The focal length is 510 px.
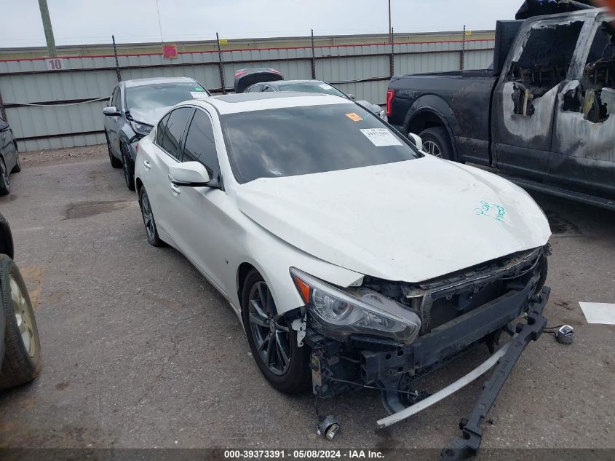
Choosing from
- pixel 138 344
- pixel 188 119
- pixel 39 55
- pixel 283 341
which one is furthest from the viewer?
pixel 39 55

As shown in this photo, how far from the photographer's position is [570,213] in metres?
6.16

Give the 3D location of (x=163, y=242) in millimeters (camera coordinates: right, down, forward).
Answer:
(-1602, 138, 5711)

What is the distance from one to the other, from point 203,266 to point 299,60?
13.3m

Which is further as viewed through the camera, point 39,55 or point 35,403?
point 39,55

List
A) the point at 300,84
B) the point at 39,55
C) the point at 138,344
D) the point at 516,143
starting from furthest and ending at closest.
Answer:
1. the point at 39,55
2. the point at 300,84
3. the point at 516,143
4. the point at 138,344

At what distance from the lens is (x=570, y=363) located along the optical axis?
3250 mm

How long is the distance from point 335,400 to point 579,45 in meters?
4.43

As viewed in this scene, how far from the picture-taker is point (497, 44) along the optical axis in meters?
6.11

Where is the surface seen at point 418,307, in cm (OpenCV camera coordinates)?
(54, 38, 250)

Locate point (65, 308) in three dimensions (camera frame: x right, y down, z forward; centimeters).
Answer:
(-210, 68, 445)

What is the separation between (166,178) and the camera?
463 cm

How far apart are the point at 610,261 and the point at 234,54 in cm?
1303

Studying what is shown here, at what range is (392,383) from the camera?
262cm

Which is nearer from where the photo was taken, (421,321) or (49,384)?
(421,321)

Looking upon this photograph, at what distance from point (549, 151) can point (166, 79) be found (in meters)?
6.76

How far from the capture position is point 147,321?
4.12 m

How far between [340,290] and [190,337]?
175 centimetres

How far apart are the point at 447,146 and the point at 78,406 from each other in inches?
215

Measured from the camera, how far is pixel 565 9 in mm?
5891

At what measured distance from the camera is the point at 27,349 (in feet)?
10.8

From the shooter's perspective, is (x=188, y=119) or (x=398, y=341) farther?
(x=188, y=119)

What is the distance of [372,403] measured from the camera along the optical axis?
2.99 meters
